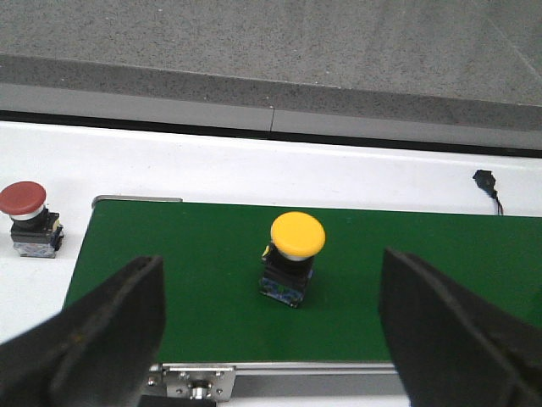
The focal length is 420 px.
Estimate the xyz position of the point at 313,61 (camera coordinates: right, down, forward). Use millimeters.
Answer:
(56, -167, 559)

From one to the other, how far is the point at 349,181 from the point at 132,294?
0.479m

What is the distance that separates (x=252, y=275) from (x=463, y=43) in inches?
21.09

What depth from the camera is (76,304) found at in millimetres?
83

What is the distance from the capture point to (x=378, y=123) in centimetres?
57.4

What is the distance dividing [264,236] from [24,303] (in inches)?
8.84

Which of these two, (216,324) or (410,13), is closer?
(216,324)

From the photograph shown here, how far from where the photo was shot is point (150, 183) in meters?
0.499

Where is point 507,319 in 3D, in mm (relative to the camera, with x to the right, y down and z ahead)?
(43, 24, 77)

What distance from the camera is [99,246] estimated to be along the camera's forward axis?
34.8 centimetres

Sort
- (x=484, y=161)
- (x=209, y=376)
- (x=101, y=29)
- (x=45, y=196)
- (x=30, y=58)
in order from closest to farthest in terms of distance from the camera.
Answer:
(x=209, y=376) < (x=45, y=196) < (x=30, y=58) < (x=101, y=29) < (x=484, y=161)

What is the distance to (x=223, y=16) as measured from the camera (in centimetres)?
61.5

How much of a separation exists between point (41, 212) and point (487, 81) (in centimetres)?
56.9

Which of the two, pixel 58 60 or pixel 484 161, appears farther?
pixel 484 161

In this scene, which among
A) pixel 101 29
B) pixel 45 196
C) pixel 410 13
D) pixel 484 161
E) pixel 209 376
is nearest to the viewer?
pixel 209 376

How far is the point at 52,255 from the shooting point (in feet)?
1.346

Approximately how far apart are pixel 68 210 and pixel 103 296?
0.415 m

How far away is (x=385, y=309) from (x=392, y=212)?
32.5 cm

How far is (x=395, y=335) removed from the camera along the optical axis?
10.2 cm

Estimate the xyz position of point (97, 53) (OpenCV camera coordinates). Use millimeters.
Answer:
(-207, -157, 501)

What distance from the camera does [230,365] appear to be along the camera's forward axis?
295 mm

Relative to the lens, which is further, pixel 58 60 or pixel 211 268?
pixel 58 60

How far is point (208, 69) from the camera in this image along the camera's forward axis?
51.2 cm
